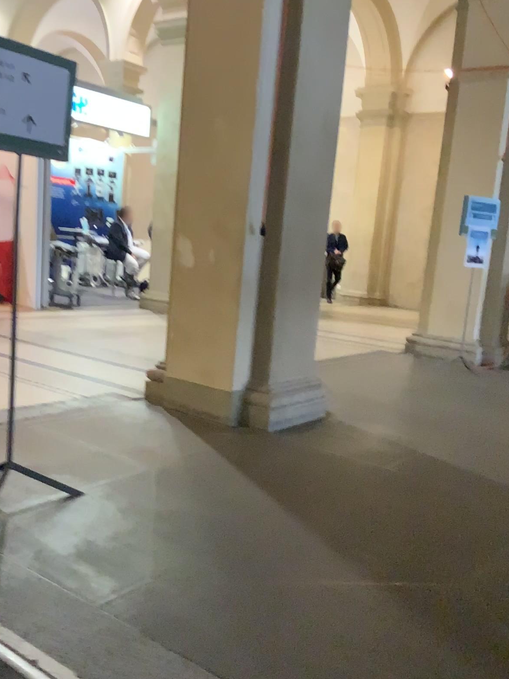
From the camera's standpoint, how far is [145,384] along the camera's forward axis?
188 inches

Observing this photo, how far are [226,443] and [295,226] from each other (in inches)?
56.2

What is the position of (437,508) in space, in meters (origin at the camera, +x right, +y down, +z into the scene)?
(0.85, 0.78, 3.21)

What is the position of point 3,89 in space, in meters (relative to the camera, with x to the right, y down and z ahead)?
(-0.94, -0.93, 2.57)

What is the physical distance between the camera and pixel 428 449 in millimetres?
4181

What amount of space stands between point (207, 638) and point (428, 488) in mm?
1796

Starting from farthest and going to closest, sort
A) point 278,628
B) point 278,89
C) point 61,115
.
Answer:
1. point 278,89
2. point 61,115
3. point 278,628

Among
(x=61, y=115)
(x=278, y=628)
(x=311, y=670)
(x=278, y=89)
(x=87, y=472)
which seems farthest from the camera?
(x=278, y=89)

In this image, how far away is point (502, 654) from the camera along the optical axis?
2.06 meters

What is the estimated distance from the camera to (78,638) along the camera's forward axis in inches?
76.1

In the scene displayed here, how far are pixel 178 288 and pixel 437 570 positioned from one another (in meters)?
2.54

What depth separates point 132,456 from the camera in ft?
11.8

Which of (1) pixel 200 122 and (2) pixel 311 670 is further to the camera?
(1) pixel 200 122

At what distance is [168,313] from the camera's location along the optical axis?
462cm

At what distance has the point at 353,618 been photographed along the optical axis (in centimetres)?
218

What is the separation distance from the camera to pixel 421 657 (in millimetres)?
2005

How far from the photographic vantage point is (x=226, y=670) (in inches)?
72.9

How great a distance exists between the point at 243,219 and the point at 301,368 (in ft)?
3.64

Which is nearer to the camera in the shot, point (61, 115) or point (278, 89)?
point (61, 115)

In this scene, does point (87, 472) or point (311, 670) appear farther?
point (87, 472)

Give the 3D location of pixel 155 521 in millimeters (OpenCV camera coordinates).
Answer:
(-402, 739, 2788)

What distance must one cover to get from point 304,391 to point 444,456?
103cm

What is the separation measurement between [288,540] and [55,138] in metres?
1.87
